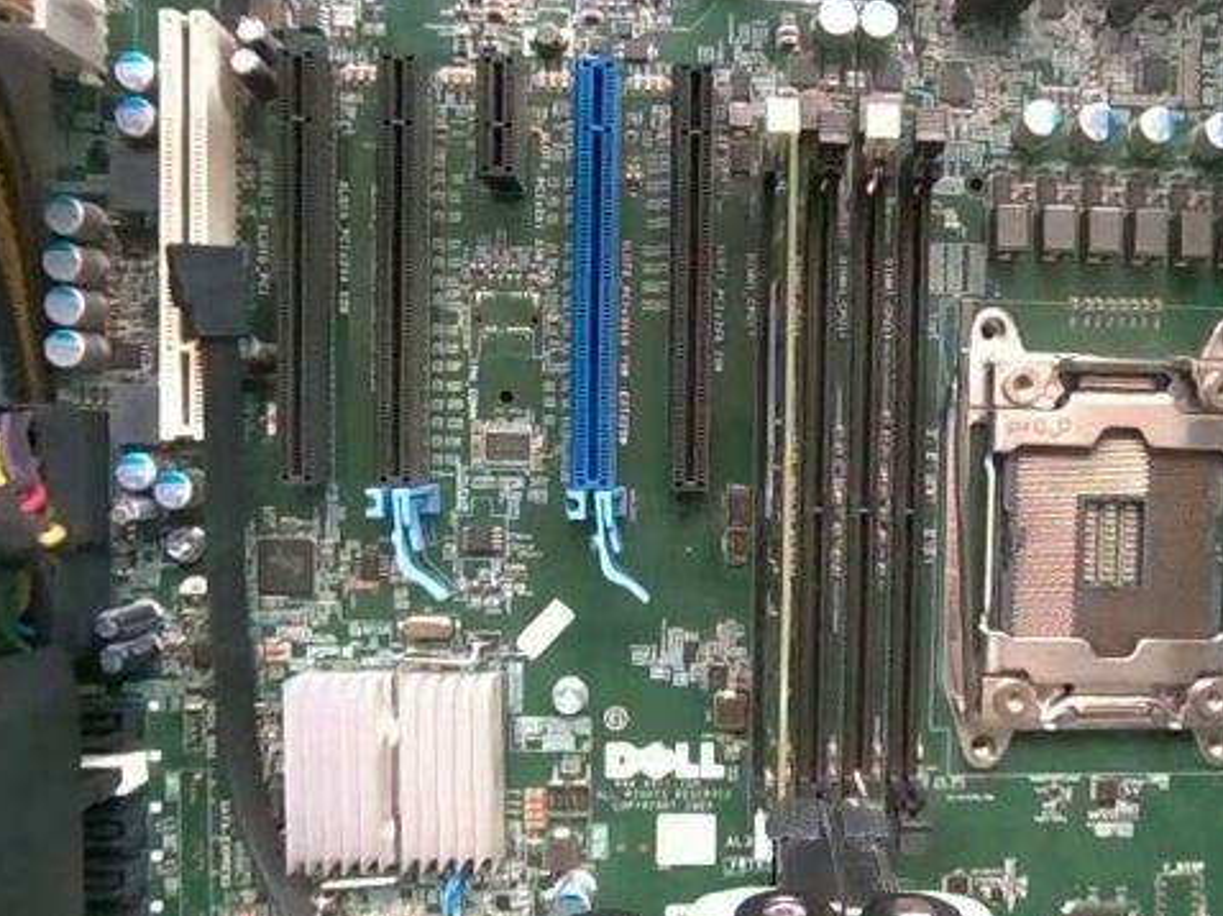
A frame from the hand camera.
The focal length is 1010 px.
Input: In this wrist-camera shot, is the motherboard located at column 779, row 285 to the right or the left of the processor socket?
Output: left
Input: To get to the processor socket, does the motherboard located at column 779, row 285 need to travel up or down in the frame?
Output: down
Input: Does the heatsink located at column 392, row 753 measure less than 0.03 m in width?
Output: no
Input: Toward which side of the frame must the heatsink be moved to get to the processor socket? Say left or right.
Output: right
